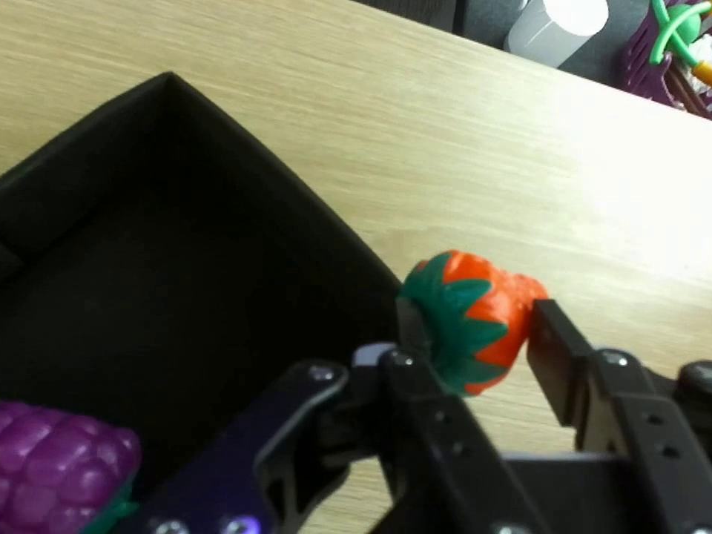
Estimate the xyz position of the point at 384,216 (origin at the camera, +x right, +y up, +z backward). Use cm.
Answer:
(1.4, 2.5, -27.2)

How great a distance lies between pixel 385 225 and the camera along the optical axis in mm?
271

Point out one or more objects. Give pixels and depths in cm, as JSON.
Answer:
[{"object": "black box", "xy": [255, 149], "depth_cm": 19.9}, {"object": "strawberry", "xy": [492, 294], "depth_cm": 15.3}, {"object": "purple grapes", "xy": [18, 463], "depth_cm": 16.1}]

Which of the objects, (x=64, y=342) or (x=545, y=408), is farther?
(x=545, y=408)

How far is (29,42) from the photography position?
24.8 cm

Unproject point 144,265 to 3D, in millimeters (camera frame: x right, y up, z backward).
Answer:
(-90, 1, -237)

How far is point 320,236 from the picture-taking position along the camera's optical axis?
0.208m

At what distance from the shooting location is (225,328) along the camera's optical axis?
0.785 ft

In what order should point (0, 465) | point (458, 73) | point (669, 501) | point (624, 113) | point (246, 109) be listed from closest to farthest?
point (669, 501) → point (0, 465) → point (246, 109) → point (458, 73) → point (624, 113)

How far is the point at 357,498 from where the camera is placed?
0.239 m

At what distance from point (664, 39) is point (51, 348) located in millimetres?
580

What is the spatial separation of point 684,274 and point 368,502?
224 millimetres

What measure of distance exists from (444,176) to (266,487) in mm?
221

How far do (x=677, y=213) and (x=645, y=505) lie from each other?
295 mm

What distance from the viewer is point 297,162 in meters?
0.267

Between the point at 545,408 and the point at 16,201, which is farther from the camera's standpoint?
the point at 545,408

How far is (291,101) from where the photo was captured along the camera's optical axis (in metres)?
0.273

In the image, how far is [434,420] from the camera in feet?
0.313
